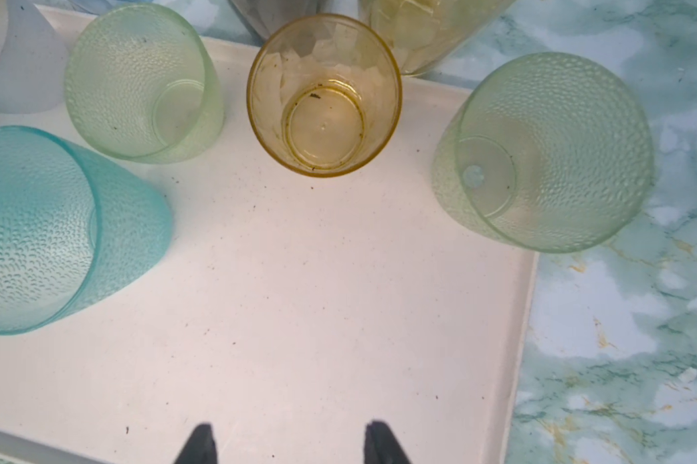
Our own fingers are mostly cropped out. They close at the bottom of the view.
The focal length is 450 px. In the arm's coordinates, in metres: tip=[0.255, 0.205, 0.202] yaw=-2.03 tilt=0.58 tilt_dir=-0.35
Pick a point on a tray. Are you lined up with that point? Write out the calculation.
Tray: at (326, 309)
Going straight down, the gripper lands at: (306, 312)
Offset right in the image ≈ 0.013 m
Offset up in the image ≈ 0.002 m
Image right, in the arm's axes = (cos(yaw), sin(yaw)) = (cos(-2.03), sin(-2.03)) = (-0.443, -0.896)
Image up, in the arm's axes = (-sin(yaw), cos(yaw)) = (0.896, -0.443)
Move = offset right × image right + offset up × image up = 0.013 × (-0.443, -0.896) + 0.002 × (0.896, -0.443) = (-0.004, -0.013) m
New position = tip + move = (0.255, 0.205) + (-0.004, -0.013) = (0.251, 0.192) m
Distance to move = √((-0.004)² + (-0.013)²) = 0.014 m
Lined up (within 0.02 m)? 0.014 < 0.02, so yes
